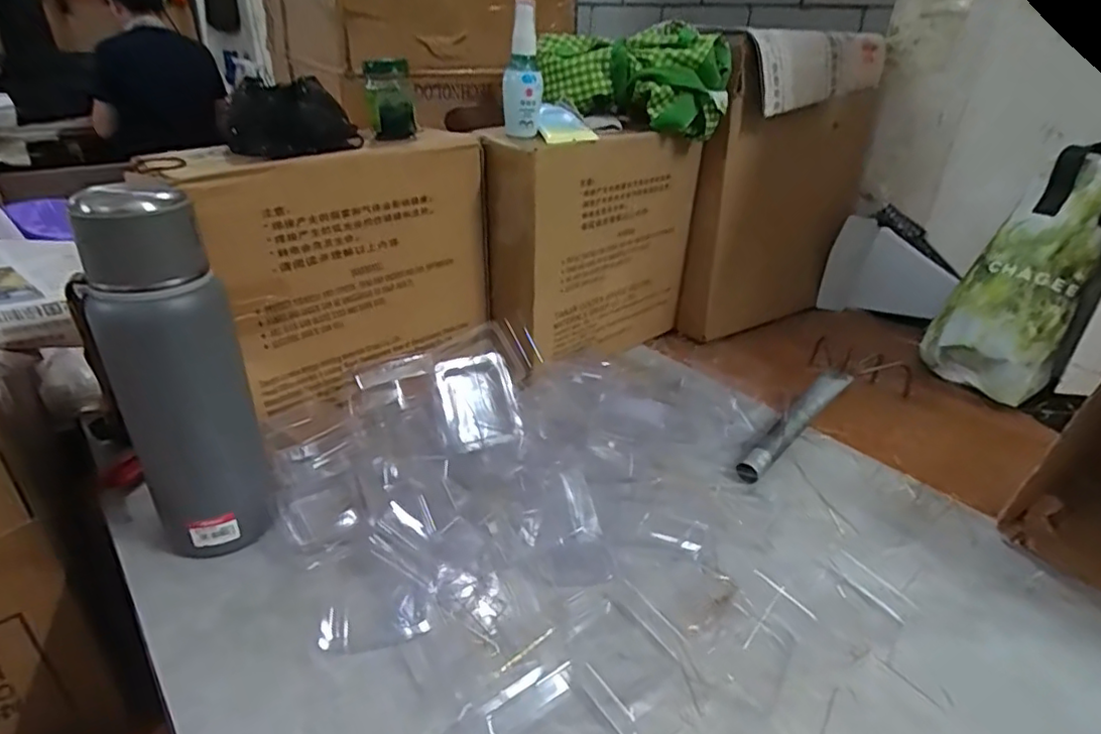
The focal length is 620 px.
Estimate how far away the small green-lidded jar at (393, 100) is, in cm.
58.5
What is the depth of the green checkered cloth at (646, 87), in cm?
70.4
